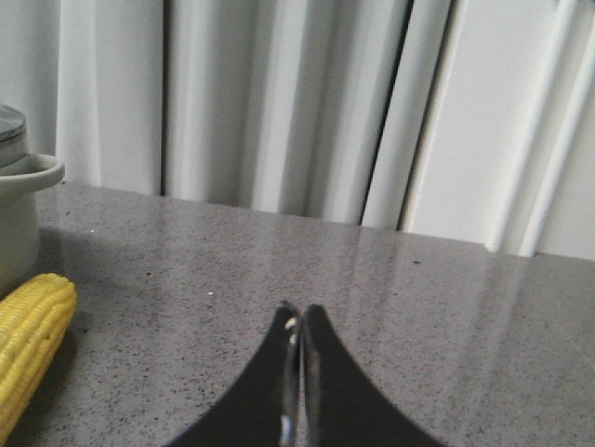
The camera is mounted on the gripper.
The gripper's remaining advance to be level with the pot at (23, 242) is 22 cm.
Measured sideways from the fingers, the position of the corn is 17 cm left.
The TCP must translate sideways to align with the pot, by 21 cm left.
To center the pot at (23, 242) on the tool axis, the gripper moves 21 cm left and 7 cm down.
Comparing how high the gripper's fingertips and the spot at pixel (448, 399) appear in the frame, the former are higher.
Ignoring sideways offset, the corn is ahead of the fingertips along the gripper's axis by 16 cm.
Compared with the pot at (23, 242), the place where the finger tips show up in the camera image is lower.
